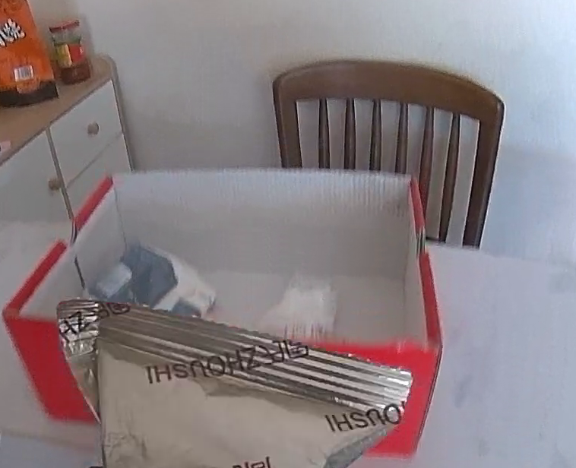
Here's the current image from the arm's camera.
### Depth estimate for pixel 512,23, please. Give it in m. Use a full sentence.
Measured from the camera, pixel 512,23 is 1.005 m away.

### From where this photo was taken, how far away is pixel 261,90, in m? Use a full sentence.
The z-distance from the camera to pixel 261,90 is 1.175 m.

### In this picture, how far from the camera is pixel 342,431, in m? Use a full sentence.
From where the picture was taken, pixel 342,431 is about 0.129 m away.

### Measure pixel 342,431 to pixel 302,175, straight line. Give it in m. Use a full sentence.
From pixel 342,431 to pixel 302,175 it is 0.370 m.

### Estimate the camera's range to pixel 302,175. Give it in m. Use a full sentence.
The camera is separated from pixel 302,175 by 0.486 m.

### Verify: pixel 191,404 has smaller depth from the camera than pixel 188,68. Answer yes or no.
Yes

